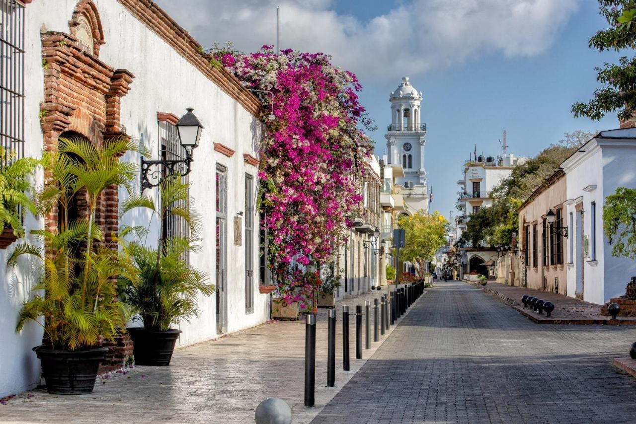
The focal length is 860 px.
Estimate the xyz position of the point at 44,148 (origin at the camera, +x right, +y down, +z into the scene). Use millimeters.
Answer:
(-2917, -676, 9133)

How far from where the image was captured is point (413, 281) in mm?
57156

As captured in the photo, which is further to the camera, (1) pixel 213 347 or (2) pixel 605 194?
(2) pixel 605 194

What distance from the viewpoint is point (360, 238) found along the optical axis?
44.5m

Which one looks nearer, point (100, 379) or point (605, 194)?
point (100, 379)

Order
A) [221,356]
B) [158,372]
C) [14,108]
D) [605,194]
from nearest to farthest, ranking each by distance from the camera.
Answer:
[14,108] → [158,372] → [221,356] → [605,194]

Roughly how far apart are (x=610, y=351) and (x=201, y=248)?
22.8ft

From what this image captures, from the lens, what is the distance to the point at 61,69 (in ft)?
30.8

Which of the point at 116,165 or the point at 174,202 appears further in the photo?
the point at 174,202

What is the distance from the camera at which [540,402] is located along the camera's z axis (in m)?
8.80

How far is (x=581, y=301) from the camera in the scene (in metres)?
29.5

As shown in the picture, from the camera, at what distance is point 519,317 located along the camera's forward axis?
78.2 ft

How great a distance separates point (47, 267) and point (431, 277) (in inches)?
2644

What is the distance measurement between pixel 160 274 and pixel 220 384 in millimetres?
1923

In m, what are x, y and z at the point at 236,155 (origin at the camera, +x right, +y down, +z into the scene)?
(-1.72, -1.20, 18.11)

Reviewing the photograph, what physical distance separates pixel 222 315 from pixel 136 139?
6.12 m

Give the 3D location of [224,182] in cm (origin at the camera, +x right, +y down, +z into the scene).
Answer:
(-188, -58, 1722)

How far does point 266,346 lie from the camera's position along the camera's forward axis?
1466 centimetres

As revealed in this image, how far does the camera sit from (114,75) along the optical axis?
427 inches

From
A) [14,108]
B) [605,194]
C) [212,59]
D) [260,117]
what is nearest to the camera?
[14,108]

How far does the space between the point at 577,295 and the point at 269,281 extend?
1513cm

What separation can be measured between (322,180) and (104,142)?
10.8 meters

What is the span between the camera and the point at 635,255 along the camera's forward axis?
80.9 ft
